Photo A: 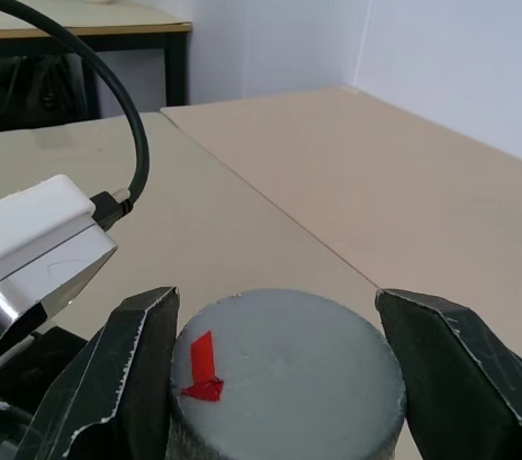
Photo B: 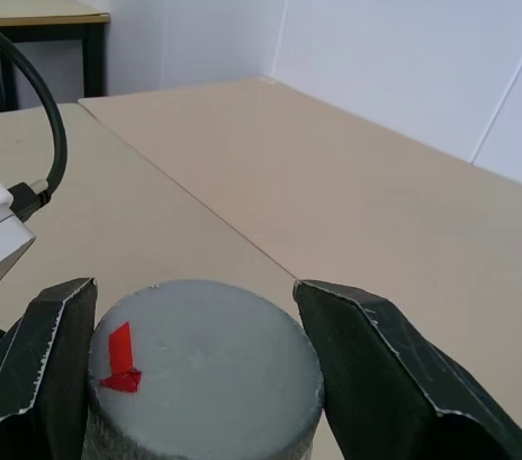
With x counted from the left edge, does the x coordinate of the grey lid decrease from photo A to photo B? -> Yes.
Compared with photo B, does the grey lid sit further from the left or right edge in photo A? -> Left.
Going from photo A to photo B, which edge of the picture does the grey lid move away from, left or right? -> Right.
